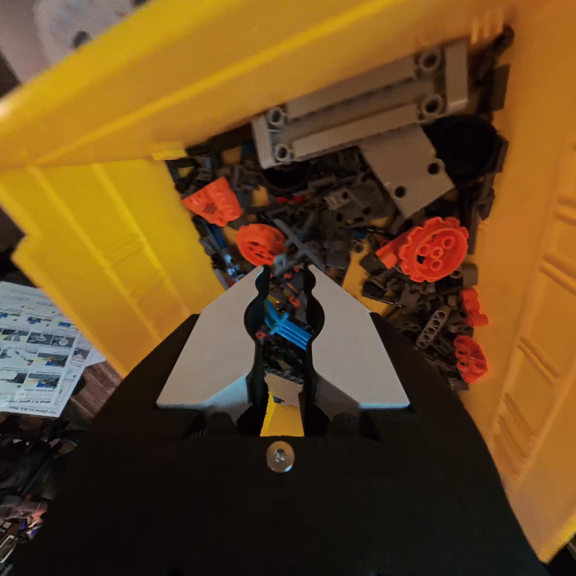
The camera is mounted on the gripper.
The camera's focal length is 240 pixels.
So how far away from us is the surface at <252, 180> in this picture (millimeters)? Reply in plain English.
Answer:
About 148 mm from the camera.
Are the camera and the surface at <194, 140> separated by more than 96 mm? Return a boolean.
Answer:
true
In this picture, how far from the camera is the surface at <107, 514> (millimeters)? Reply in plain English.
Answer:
43 mm.
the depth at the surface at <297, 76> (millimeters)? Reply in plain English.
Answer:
Around 86 mm.
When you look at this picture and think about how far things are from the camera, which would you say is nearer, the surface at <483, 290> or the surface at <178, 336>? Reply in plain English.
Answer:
That's the surface at <178, 336>.
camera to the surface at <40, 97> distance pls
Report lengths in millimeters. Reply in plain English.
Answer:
Around 60 mm.
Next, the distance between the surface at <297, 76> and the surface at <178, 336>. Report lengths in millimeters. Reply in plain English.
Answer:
My estimate is 101 mm.
